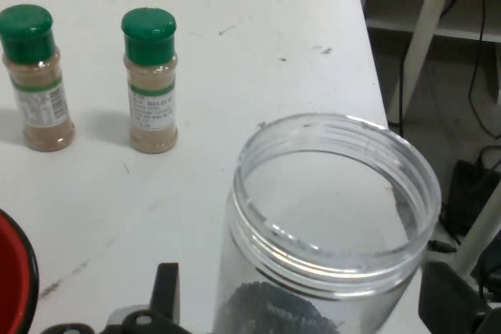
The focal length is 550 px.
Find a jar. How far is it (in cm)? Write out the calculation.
Position in the image: (334, 200)
Endpoints: (225, 218), (416, 269)
Size in the image = sqrt((416 - 225)^2 + (269 - 218)^2) = 198 px
Actual size ≈ 5.9 cm
Distance = focal length * actual size / size in the image = 550 * 5.9 / 198 = 16.4 cm
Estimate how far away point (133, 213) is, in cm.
38.3
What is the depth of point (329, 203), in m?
0.169
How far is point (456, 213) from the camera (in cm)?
109.4
